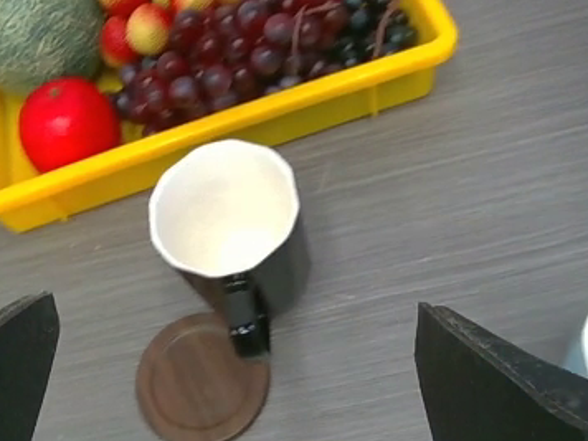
Prompt: With 20 centimeters more along my pointing direction, would I still be short of the black mug at pixel (225, 207)? Format: JSON
Response: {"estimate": false}

Prompt: The wooden coaster at pixel (202, 393) on the left side of the tool? Format: JSON
Response: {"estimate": true}

Prompt: Give the horizontal offset in the image from the fingertips to the black mug at pixel (225, 207). In cm, please. Format: JSON Use signs: + is right.
Response: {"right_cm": -0.8}

Prompt: Quick check: fingertips to the wooden coaster at pixel (202, 393), along the approach axis, how far? In cm, please. Format: JSON
Response: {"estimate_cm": 10.8}

